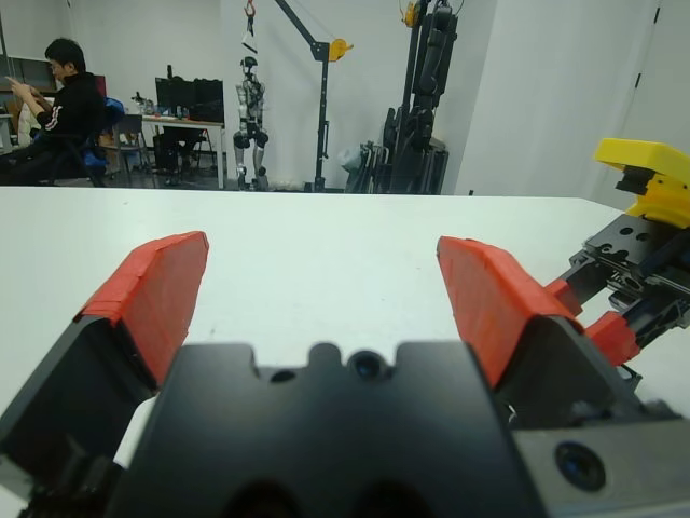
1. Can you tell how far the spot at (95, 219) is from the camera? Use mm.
approximately 394 millimetres
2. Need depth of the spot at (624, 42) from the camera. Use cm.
approximately 175.6 centimetres
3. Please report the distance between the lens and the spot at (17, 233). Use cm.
approximately 35.0 centimetres
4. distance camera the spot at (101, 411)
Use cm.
approximately 7.1 centimetres
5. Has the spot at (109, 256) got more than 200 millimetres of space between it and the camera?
yes
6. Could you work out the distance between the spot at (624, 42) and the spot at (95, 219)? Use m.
approximately 2.710 metres
